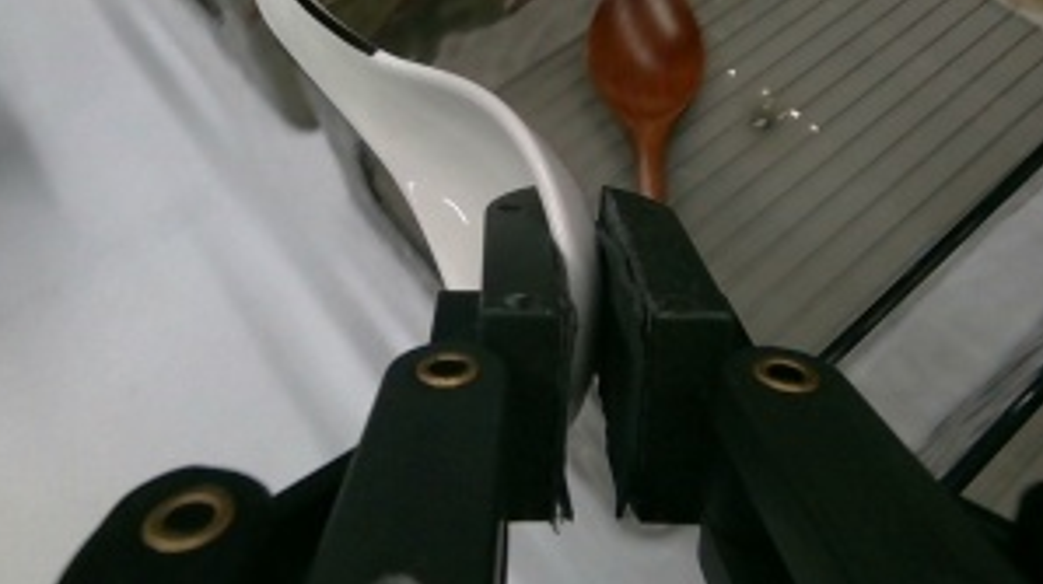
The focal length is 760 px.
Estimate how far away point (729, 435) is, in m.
0.07
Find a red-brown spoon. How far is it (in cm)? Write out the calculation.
Location: (649, 57)
Opposite edges: (608, 102), (705, 61)
Size in the image = sqrt((705 - 608)^2 + (102 - 61)^2) = 105 px
True size: about 3.7 cm
Depth = focal length * true size / size in the image = 760 * 3.7 / 105 = 26.8 cm
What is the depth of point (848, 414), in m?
0.07
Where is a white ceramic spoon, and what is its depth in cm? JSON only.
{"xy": [411, 113], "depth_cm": 12.9}
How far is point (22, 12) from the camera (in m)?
0.33
